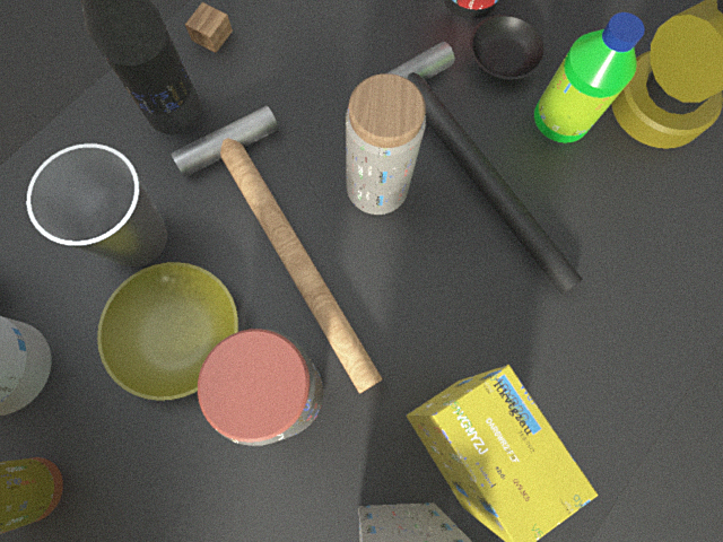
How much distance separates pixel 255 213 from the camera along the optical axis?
1.714 ft

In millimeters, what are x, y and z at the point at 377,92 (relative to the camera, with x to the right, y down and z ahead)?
(13, -139, 408)

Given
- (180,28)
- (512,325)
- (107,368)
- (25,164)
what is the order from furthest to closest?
(180,28) > (25,164) > (512,325) > (107,368)

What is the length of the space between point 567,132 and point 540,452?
357 millimetres

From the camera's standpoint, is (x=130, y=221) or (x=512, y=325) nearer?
(x=130, y=221)

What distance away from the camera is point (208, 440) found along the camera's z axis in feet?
1.578

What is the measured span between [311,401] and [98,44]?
13.33 inches

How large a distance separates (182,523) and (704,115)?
64.5 cm

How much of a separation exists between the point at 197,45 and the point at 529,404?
1.697ft

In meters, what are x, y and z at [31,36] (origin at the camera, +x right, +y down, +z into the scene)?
(-0.878, -0.623, 1.396)

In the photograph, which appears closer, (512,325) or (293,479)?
(293,479)

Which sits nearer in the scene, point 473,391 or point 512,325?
point 473,391

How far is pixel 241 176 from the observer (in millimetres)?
526

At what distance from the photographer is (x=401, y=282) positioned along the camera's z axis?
525 mm

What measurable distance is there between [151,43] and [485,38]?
1.180ft

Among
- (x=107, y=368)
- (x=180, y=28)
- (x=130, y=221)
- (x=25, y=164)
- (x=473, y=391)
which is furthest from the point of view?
(x=180, y=28)

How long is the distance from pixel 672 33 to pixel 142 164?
20.75 inches

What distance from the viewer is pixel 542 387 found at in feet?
1.644

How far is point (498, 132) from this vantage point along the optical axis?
0.573 metres

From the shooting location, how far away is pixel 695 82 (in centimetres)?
47.8

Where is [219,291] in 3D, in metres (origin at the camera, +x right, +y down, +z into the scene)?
(-0.135, 0.020, 0.499)

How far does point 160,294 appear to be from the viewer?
1.674ft

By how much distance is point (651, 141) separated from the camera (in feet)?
1.843
